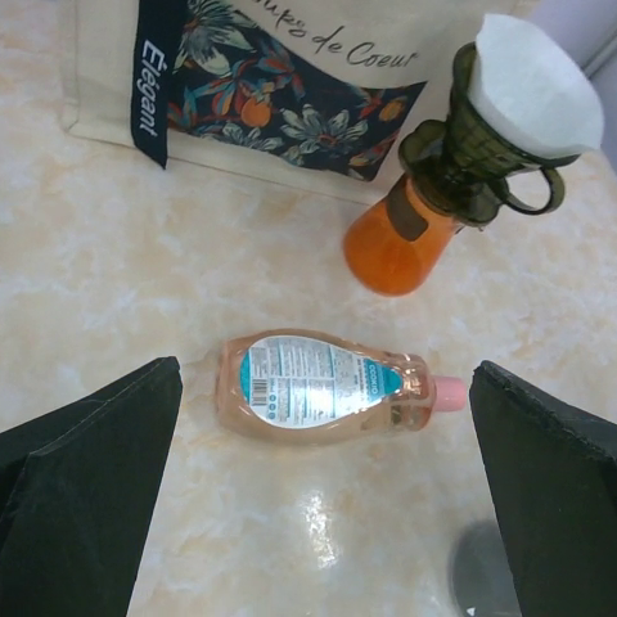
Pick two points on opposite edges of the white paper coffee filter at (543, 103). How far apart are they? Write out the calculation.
True size ≈ 9.6 cm
Opposite edges: (476, 40), (591, 148)
Size in pixels = √((591 - 476)² + (148 - 40)²) = 158 px
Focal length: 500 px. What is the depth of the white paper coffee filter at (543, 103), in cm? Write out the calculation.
Depth = focal length × true size / size in pixels = 500 × 9.6 / 158 = 30.4 cm
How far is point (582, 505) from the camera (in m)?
0.084
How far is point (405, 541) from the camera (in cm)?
38.8
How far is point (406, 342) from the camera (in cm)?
46.9
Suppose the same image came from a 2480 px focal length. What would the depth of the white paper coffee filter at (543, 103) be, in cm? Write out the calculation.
Depth = focal length × true size / size in pixels = 2480 × 9.6 / 158 = 150.7 cm
